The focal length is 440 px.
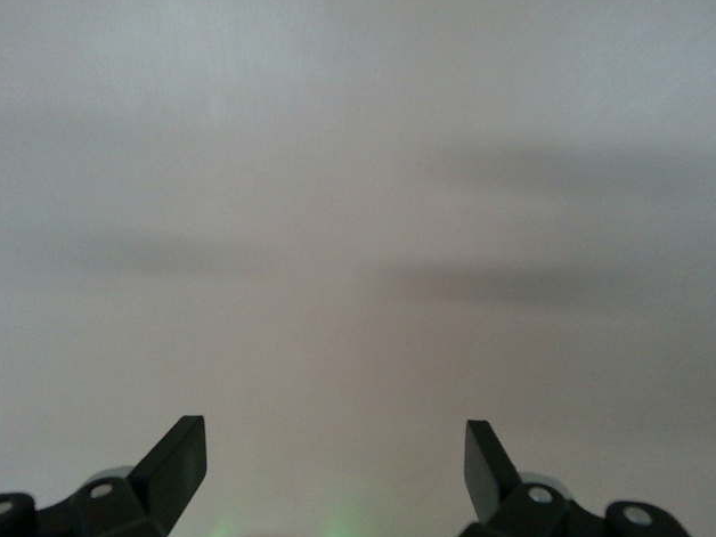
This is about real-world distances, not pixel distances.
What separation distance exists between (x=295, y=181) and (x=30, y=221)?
24.7 centimetres

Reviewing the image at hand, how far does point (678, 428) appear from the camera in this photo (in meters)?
0.437

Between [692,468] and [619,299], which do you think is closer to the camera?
[619,299]

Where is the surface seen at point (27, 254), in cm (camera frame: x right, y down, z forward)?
(-30.7, -1.3, 41.1)

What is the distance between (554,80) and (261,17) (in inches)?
8.87

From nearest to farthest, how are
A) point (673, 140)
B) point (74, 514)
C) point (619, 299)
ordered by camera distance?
point (74, 514) → point (673, 140) → point (619, 299)

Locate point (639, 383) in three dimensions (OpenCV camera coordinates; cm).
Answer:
(27.3, 11.2, 42.1)

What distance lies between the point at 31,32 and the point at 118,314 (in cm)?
24.2

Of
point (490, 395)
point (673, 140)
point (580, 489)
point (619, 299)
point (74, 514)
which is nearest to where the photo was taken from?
point (74, 514)

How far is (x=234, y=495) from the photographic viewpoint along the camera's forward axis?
50.3cm

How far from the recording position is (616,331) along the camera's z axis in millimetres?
403

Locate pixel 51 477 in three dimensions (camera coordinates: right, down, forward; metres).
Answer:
(-0.354, 0.241, 0.509)

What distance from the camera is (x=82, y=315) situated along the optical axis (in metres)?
0.431

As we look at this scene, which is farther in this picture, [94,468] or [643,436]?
[94,468]

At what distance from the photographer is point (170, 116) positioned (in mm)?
360

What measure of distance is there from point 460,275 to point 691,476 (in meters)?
0.343

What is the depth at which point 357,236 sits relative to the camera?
15.19 inches

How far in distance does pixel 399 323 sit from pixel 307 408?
13.7cm

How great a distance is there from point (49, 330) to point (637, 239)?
55.7 centimetres

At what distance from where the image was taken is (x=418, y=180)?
1.200 ft

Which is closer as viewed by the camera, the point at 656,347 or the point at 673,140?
the point at 673,140

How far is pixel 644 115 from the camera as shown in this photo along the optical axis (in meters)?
0.338

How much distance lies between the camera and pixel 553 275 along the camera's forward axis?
1.273 feet
